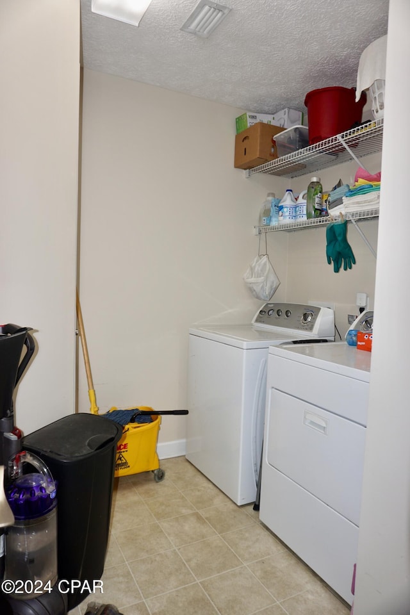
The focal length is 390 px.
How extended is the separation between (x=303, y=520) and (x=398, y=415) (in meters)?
0.85

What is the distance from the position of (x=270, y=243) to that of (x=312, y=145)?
32.7 inches

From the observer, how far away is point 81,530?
1.37m

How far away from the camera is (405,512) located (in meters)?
1.02

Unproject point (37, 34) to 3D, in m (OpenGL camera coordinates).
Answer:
(-0.65, 1.07, -1.54)

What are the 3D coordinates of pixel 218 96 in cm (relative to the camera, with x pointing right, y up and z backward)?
(9, 137, -257)

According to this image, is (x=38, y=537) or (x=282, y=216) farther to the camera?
(x=282, y=216)

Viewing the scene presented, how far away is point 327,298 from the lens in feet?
8.49

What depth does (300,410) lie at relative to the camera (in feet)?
5.53

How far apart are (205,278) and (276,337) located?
757mm

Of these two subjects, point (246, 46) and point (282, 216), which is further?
point (282, 216)

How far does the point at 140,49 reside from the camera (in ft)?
6.76

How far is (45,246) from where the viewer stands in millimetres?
1599

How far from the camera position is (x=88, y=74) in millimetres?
2281

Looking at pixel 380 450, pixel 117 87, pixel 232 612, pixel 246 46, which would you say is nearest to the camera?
pixel 380 450

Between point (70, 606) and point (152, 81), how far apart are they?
2.63m

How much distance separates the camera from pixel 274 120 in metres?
2.63

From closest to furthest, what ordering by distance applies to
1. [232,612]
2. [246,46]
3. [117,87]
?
[232,612] < [246,46] < [117,87]

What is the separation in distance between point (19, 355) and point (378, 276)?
43.4 inches

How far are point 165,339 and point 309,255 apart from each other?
115 cm

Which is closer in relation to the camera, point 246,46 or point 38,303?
point 38,303

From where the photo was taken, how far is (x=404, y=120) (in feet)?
3.39

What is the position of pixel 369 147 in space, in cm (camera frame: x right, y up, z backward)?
(91, 88, -219)
